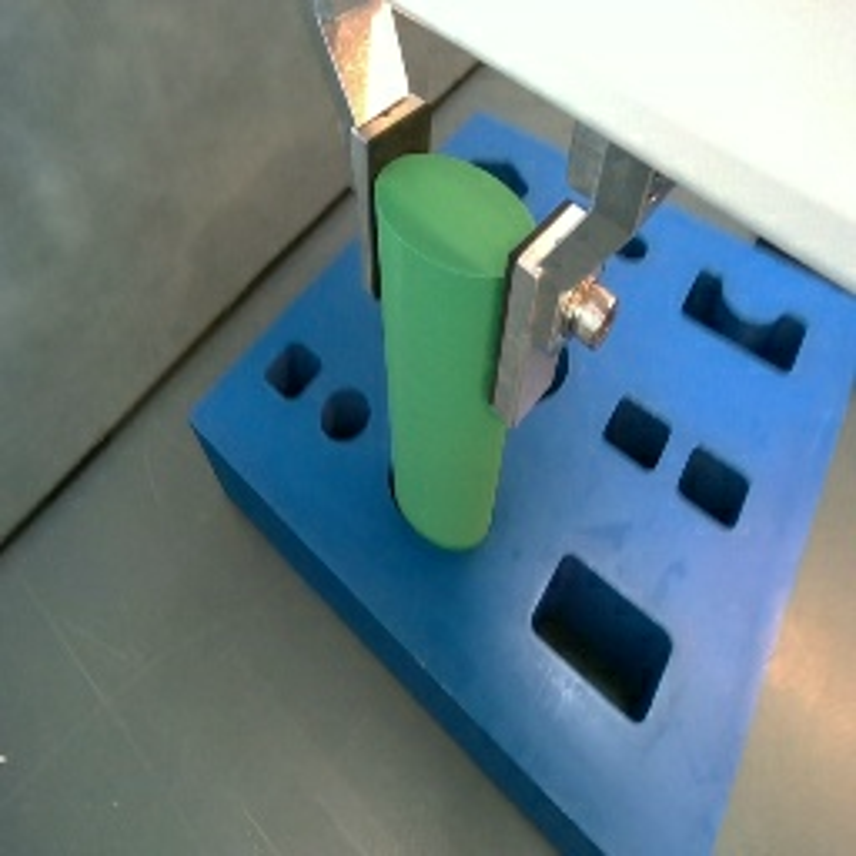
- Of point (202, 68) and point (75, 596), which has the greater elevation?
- Point (202, 68)
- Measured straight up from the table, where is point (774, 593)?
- 4.9 cm
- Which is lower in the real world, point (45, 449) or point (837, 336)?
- Point (45, 449)
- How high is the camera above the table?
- 23.1 cm
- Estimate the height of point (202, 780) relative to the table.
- 0.0 cm
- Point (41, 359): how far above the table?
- 3.9 cm
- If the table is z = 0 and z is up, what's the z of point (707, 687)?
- 5.0 cm
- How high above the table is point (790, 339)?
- 3.9 cm
